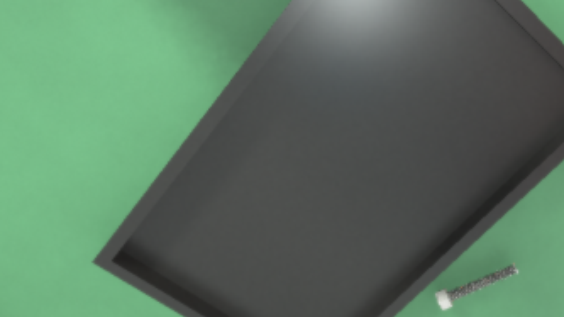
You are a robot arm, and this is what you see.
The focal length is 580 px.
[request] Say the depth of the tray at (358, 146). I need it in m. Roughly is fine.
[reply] 0.26 m
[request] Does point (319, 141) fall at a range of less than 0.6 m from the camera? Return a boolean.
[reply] true
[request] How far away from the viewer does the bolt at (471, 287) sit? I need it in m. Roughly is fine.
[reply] 0.27 m
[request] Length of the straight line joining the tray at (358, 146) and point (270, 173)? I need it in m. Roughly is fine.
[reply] 0.04 m
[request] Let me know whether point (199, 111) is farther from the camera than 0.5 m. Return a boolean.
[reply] false
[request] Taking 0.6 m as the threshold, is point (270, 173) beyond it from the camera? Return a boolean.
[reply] false
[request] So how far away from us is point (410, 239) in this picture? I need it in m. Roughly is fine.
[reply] 0.27 m
